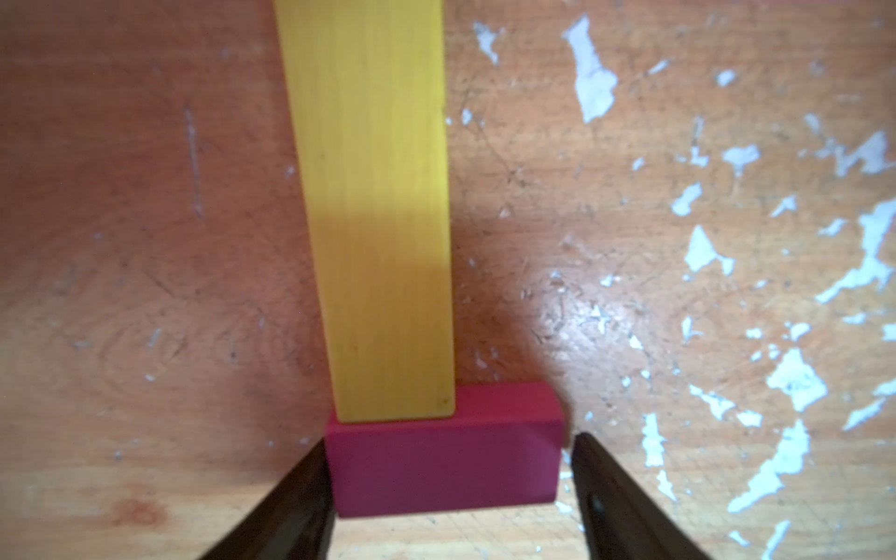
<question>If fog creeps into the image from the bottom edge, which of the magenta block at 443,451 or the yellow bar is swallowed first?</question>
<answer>The magenta block</answer>
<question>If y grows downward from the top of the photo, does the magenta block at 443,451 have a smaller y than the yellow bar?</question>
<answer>No</answer>
